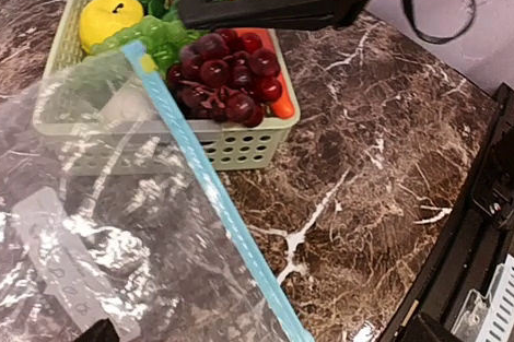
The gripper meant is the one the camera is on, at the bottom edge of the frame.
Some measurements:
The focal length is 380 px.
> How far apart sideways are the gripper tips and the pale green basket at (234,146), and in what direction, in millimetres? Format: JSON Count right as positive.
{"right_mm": -21}
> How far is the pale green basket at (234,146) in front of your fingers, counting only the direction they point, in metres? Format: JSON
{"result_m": 0.223}
